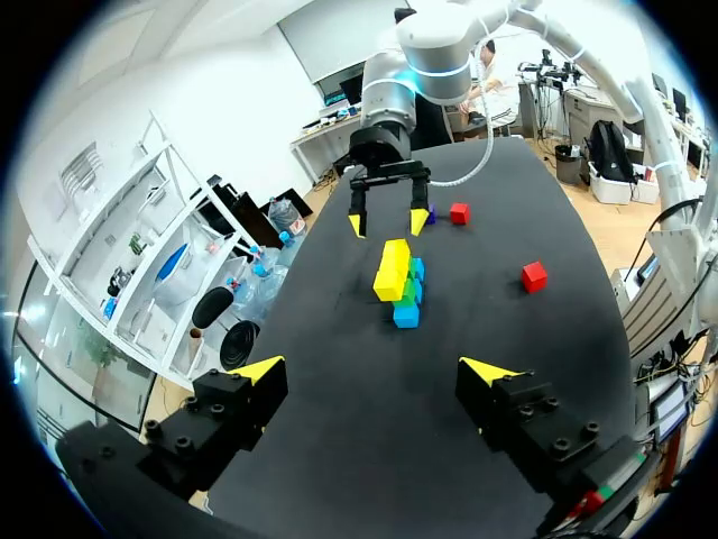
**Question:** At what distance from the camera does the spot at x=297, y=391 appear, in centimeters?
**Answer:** It's about 34.6 centimeters away.

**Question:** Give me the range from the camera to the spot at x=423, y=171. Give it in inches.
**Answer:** It's 12.8 inches away.

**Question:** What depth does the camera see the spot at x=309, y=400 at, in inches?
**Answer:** The camera is 12.9 inches from the spot at x=309, y=400.

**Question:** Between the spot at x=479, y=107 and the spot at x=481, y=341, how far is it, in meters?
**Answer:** Roughly 1.985 meters in a straight line.

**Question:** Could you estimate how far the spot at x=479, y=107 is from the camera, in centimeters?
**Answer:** Maybe 141.6 centimeters.

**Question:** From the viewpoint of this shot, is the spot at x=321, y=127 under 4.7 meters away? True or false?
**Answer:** true

